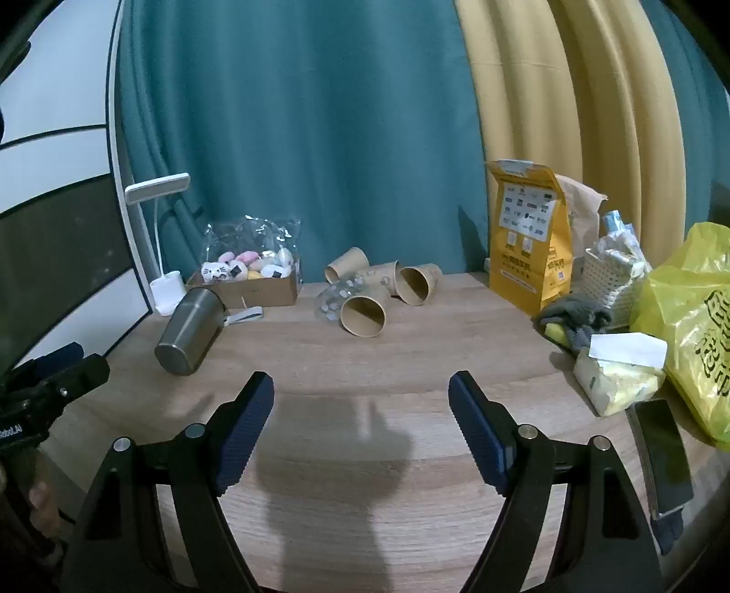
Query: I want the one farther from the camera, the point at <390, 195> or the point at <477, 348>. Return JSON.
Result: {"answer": "point at <390, 195>"}
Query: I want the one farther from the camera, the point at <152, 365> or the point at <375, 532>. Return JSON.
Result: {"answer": "point at <152, 365>"}
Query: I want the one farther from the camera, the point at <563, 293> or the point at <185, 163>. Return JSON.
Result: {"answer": "point at <185, 163>"}
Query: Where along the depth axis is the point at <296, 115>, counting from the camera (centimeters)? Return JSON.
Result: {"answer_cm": 49.0}
